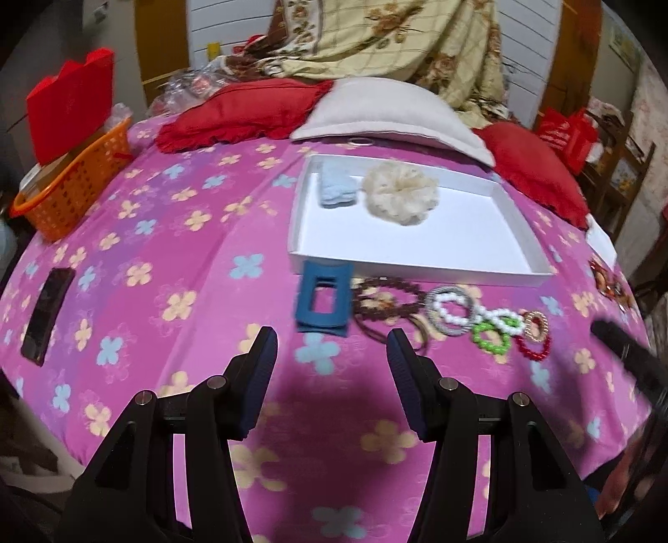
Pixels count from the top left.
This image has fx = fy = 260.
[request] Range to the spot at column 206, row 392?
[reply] 6.8 cm
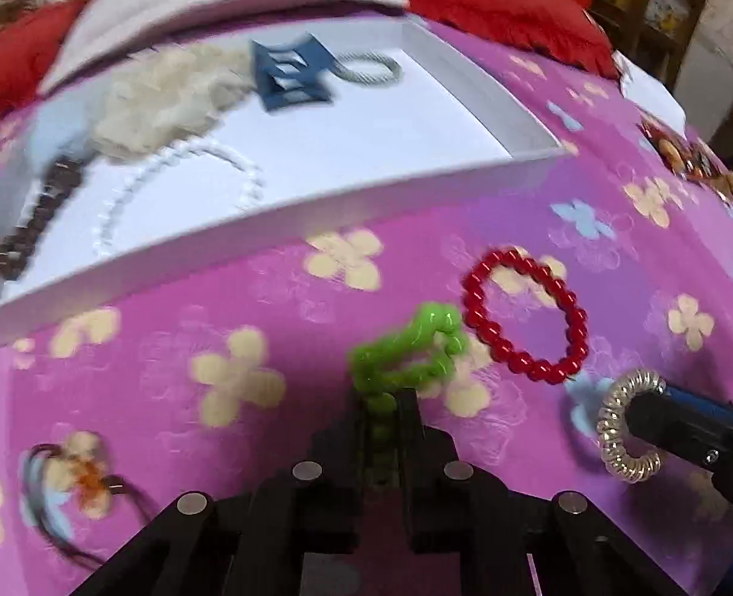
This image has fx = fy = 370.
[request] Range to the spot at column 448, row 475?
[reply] 7.5 cm
